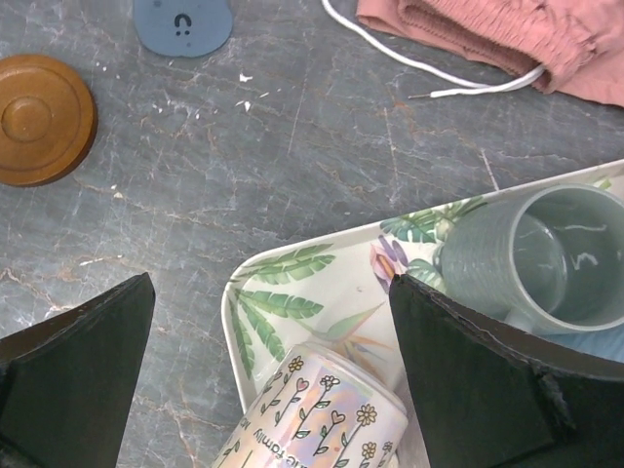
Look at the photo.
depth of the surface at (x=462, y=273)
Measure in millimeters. 307
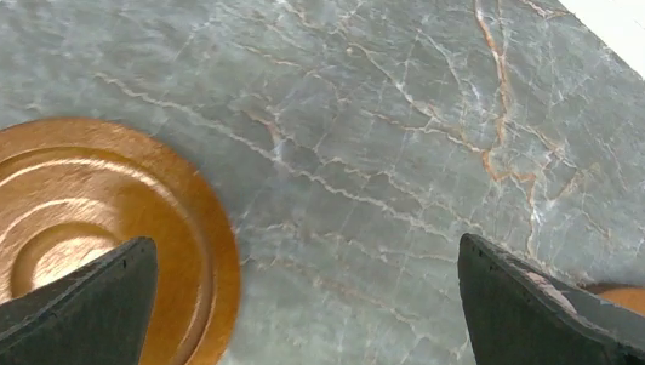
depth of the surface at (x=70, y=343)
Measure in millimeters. 95
